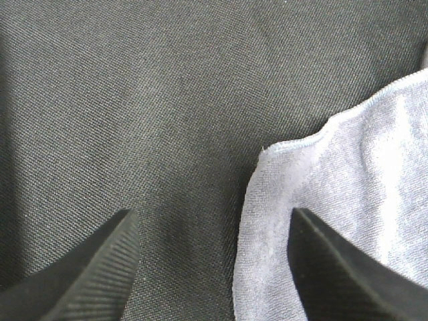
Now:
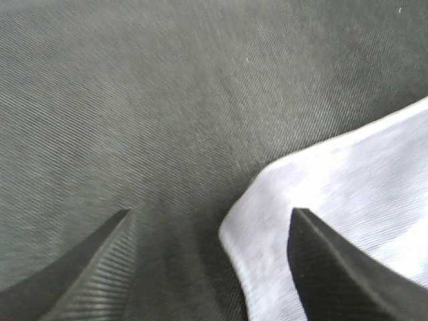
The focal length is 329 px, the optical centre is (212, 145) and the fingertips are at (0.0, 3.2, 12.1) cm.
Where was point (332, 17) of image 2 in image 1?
out of view
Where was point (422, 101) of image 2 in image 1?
out of view
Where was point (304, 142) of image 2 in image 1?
[339, 86]
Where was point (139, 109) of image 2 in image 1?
[178, 51]
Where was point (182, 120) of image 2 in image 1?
[219, 62]
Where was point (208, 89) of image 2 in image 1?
[245, 30]
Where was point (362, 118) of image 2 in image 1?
[400, 62]
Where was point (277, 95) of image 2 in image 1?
[315, 39]
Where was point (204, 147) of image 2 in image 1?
[241, 89]
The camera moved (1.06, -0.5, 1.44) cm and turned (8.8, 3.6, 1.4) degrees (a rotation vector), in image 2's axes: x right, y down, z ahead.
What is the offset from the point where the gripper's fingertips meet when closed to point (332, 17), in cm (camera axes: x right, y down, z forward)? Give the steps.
In image 1: out of view, so can't triangulate
Estimated depth ≈ 28.9 cm
Right of the camera ≈ 10.4 cm
Down from the camera ≈ -11.1 cm
From the fingertips = (right, down, depth) − fingertips = (10.4, -11.1, 28.9) − (0.0, 3.2, 12.1) = (10.4, -14.3, 16.8) cm
Is that point where the fingertips would close? no
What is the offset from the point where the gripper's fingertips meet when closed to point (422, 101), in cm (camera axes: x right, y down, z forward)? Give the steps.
In image 1: out of view, so can't triangulate
Estimated depth ≈ 24.9 cm
Right of the camera ≈ 15.7 cm
Down from the camera ≈ -3.3 cm
From the fingertips = (right, down, depth) − fingertips = (15.7, -3.3, 24.9) − (0.0, 3.2, 12.1) = (15.7, -6.5, 12.8) cm
Is that point where the fingertips would close? no
